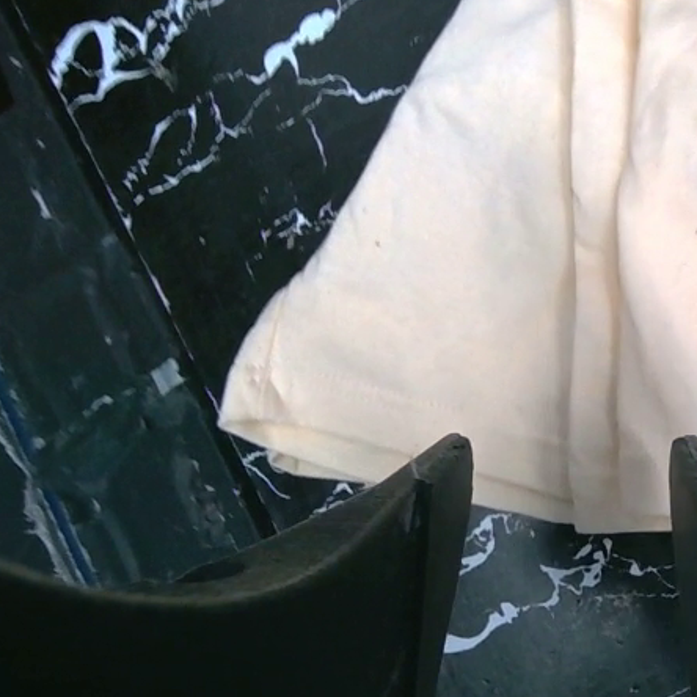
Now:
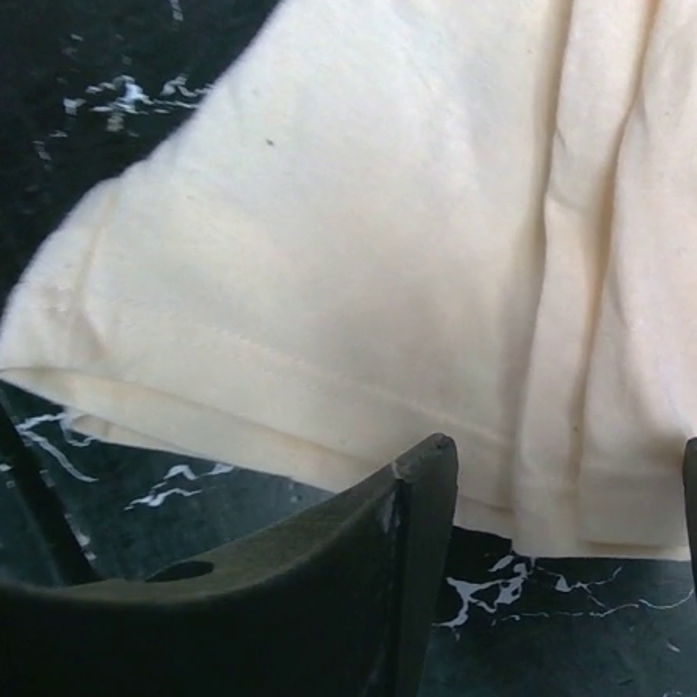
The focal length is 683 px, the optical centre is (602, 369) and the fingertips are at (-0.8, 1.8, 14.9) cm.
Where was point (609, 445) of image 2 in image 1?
[640, 434]
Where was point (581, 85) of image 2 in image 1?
[586, 154]
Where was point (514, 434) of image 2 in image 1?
[567, 434]
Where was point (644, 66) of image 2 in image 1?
[631, 128]
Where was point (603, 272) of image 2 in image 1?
[619, 293]
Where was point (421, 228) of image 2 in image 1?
[490, 286]
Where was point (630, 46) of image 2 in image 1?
[619, 115]
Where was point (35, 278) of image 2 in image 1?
[241, 360]
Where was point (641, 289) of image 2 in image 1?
[647, 301]
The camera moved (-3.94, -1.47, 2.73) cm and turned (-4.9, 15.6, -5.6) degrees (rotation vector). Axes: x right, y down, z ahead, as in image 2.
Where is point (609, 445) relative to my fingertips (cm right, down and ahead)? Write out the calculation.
Match in image 1: (640, 434)
Lens distortion: small
Corrected for the turn = (640, 434) rotated by (4.9, -15.6, 5.6) degrees = (448, 370)
Disparity in x = 448 - 609 = -161 px
Pixels from centre = 448 - 602 = -154 px
Depth = (focal length · move right - pixels from centre · move ahead) / disparity = (683 · (-3.94) - (-154) · 2.73) / (-161) = (-2691.02 - (-420.42)) / (-161) = -2270.6 / (-161) = 14.1 cm
Right of the camera = (x - centre x) · depth / focal length = (609 - 602) · 14.1 / 683 = 0.1 cm
Down from the camera = (y - centre y) · depth / focal length = (445 - 369) · 14.1 / 683 = 1.6 cm
From the fingertips = (right, down, depth) - fingertips = (0.1, 1.6, 14.1) - (-0.8, 1.8, 14.9) = (0.9, -0.2, -0.8) cm
Between the fingers? yes
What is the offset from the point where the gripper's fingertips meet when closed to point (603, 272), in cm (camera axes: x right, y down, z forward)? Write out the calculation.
Match in image 1: (619, 293)
Lens distortion: small
Corrected for the turn = (619, 293) rotated by (4.9, -15.6, 5.6) degrees = (439, 222)
Disparity in x = 439 - 603 = -164 px
Pixels from centre = 439 - 602 = -163 px
Depth = (focal length · move right - pixels from centre · move ahead) / disparity = (683 · (-3.94) - (-163) · 2.73) / (-164) = (-2691.02 - (-444.99)) / (-164) = -2246.03 / (-164) = 13.7 cm
Right of the camera = (x - centre x) · depth / focal length = (603 - 602) · 13.7 / 683 = 0.0 cm
Down from the camera = (y - centre y) · depth / focal length = (272 - 369) · 13.7 / 683 = -1.9 cm
From the fingertips = (right, down, depth) - fingertips = (0.0, -1.9, 13.7) - (-0.8, 1.8, 14.9) = (0.8, -3.7, -1.2) cm
Between the fingers? no
